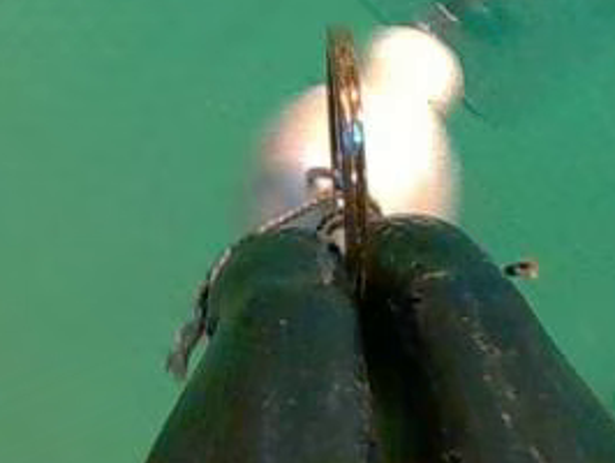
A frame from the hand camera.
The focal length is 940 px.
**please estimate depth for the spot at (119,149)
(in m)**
0.226

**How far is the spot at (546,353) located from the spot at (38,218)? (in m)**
0.192

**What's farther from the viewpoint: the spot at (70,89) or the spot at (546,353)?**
spot at (70,89)

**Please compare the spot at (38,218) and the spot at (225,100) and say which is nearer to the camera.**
spot at (225,100)

